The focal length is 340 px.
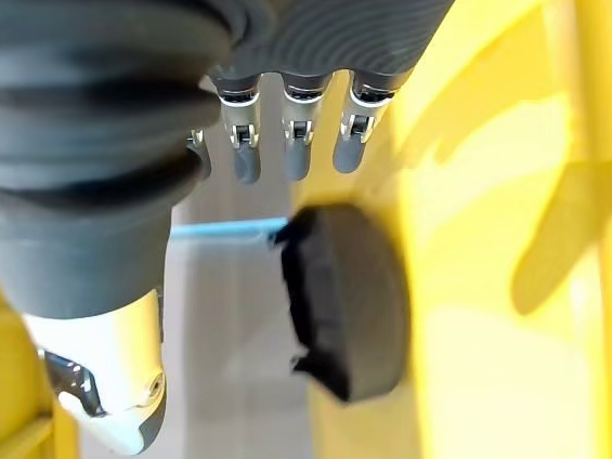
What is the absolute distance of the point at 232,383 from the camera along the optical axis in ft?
2.186

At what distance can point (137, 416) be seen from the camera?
0.089m

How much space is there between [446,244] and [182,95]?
0.633ft

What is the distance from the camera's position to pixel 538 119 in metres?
0.155

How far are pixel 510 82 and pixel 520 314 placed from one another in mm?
108

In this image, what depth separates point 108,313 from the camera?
0.221 feet

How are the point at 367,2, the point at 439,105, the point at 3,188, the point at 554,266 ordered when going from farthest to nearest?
1. the point at 439,105
2. the point at 554,266
3. the point at 367,2
4. the point at 3,188

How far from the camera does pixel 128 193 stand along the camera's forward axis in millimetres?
53

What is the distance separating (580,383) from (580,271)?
0.155 feet

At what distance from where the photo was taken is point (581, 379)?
0.147 meters

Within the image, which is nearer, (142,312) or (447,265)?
(142,312)

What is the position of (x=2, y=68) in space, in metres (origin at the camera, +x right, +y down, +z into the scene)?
(-0.036, -0.019, 0.038)

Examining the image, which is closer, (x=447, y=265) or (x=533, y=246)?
(x=533, y=246)

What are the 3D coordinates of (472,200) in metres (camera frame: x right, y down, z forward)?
(0.089, -0.015, 0.192)

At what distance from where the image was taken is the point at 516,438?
0.178 meters

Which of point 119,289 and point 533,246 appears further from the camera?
point 533,246

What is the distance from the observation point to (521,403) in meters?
0.174

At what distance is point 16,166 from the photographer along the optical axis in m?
0.044

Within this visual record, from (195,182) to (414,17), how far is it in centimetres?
5.8

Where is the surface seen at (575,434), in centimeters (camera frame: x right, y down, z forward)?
(11.4, 8.7, 15.0)

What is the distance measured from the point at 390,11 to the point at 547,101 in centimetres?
11.4

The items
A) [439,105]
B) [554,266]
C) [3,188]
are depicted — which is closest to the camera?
[3,188]
